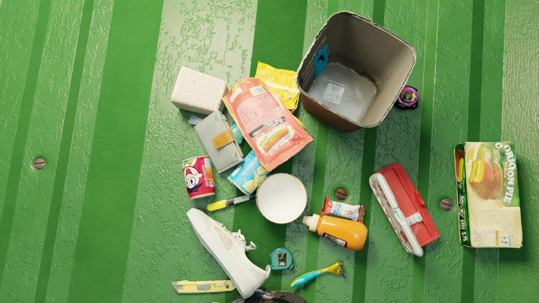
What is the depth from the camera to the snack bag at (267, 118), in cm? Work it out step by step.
Opposite edges: (235, 85), (292, 157)
True size parallel to the image plane ≈ 20.6 cm
Size in pixels = √((292 − 235)² + (157 − 85)²) = 92 px
Focal length ≈ 390 px
Distance from the camera = focal length × true size ÷ size in pixels = 390 × 20.6 ÷ 92 = 87.3 cm
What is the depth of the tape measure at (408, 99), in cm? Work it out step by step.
Opposite edges: (407, 85), (407, 109)
True size parallel to the image plane ≈ 5.8 cm
Size in pixels = 109 − 85 = 24 px
Distance from the camera = focal length × true size ÷ size in pixels = 390 × 5.8 ÷ 24 = 94.2 cm
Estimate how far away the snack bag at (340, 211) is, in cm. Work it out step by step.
Opposite edges: (323, 205), (364, 213)
True size parallel to the image plane ≈ 9.9 cm
Size in pixels = √((364 − 323)² + (213 − 205)²) = 42 px
Distance from the camera = focal length × true size ÷ size in pixels = 390 × 9.9 ÷ 42 = 91.9 cm
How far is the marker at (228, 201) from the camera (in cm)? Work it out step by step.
Opposite edges: (207, 208), (255, 194)
True size parallel to the image plane ≈ 12.2 cm
Size in pixels = √((255 − 207)² + (208 − 194)²) = 50 px
Distance from the camera = focal length × true size ÷ size in pixels = 390 × 12.2 ÷ 50 = 95.2 cm
